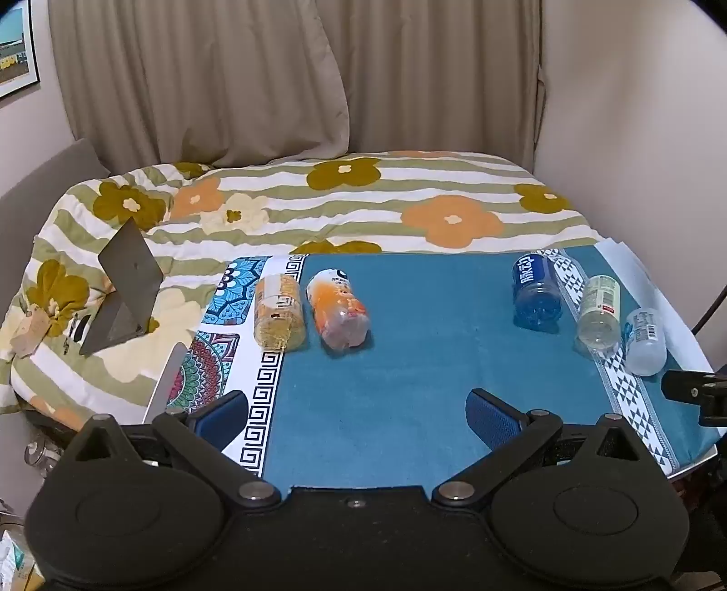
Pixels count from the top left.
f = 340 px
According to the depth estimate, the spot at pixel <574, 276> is 46.3 centimetres from the camera.
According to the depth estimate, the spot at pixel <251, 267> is 51.6 centimetres from the camera.
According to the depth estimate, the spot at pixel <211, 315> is 44.2 centimetres from the camera.
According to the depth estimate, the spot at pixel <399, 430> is 31.9 centimetres from the camera.
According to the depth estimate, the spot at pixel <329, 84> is 107.0 centimetres from the camera.
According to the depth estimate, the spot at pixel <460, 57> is 107.4 centimetres from the camera.
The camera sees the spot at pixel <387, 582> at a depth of 3.7 centimetres.
